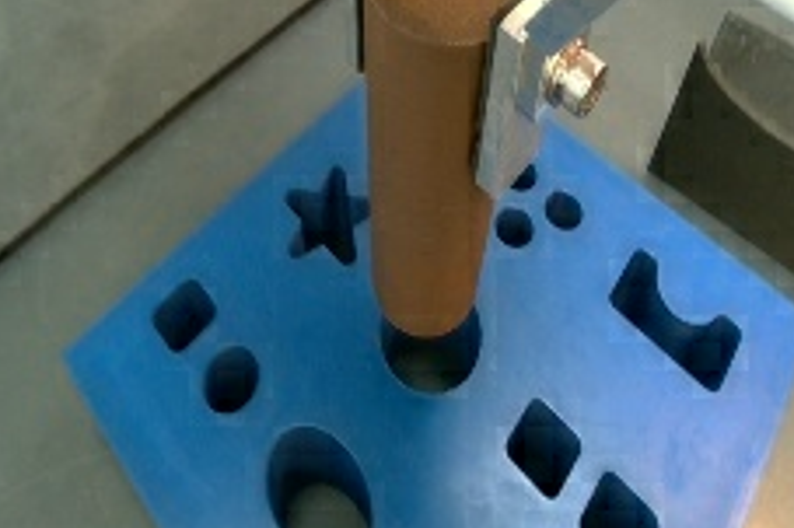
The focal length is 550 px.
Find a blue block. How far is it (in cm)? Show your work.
Pixel: (592, 480)
Opposite edges: (95, 328), (764, 459)
Apparent size = √((764 - 95)² + (459 - 328)²) = 682 px
Actual size ≈ 27.3 cm
Distance = focal length · actual size / apparent size = 550 · 27.3 / 682 = 22.0 cm
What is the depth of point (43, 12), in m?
0.315
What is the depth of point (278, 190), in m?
0.269
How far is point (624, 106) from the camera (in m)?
0.375
